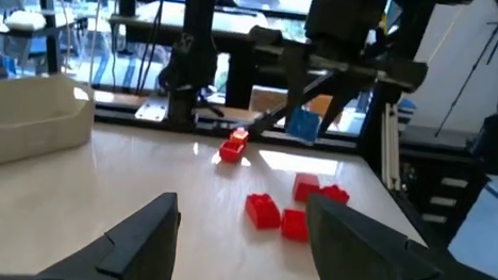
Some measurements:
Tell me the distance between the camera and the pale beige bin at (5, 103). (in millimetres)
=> 570 mm
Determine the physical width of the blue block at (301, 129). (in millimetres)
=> 28 mm
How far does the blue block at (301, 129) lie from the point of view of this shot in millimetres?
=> 359 mm
